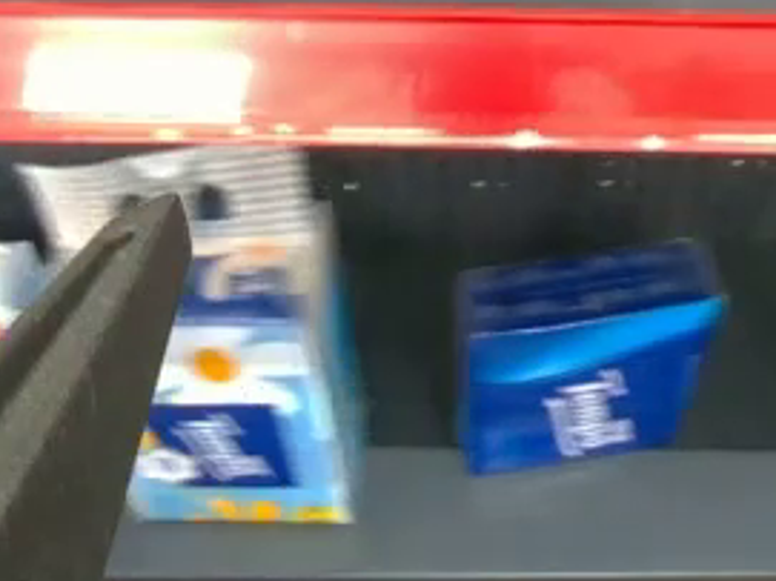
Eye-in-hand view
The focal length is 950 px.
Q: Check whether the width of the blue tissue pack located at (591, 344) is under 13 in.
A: yes
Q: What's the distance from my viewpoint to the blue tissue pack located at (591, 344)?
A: Its depth is about 0.543 m.
